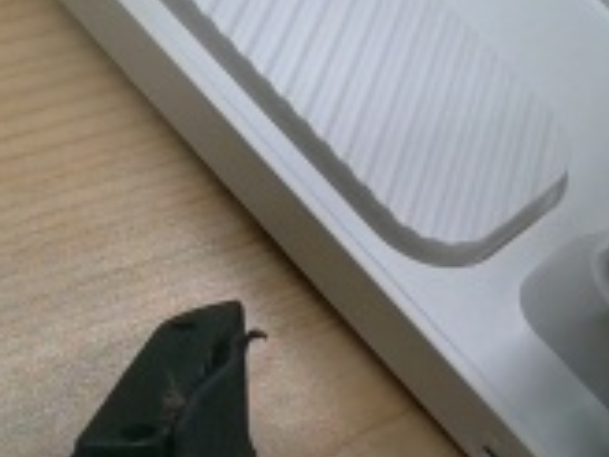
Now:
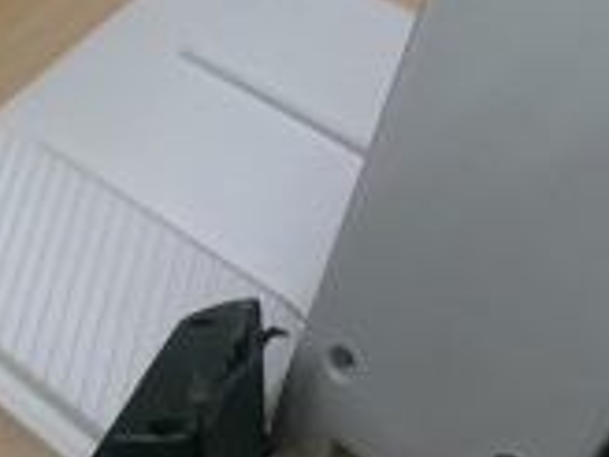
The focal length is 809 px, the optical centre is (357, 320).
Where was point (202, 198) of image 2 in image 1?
out of view
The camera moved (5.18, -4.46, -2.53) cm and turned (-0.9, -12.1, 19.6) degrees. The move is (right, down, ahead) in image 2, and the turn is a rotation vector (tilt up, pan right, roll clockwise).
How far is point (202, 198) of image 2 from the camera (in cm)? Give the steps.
In image 1: out of view, so can't triangulate
Depth ≈ 16.0 cm
